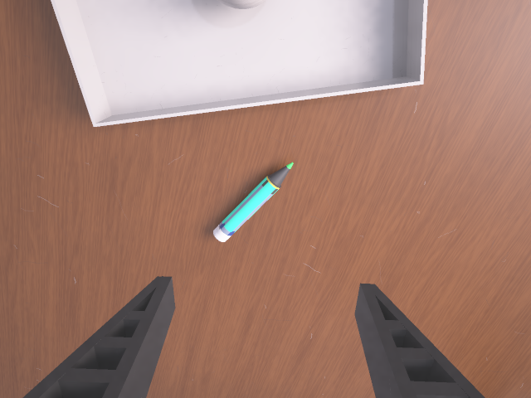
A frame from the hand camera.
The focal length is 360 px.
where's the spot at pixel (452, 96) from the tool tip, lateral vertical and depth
Move 149 mm to the right, 29 mm up and 210 mm forward.
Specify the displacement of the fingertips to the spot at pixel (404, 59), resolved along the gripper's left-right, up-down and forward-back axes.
Travel 104 mm to the right, 58 mm up and 207 mm forward.
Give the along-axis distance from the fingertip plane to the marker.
It's 194 mm.
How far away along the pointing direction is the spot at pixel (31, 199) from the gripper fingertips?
About 211 mm.
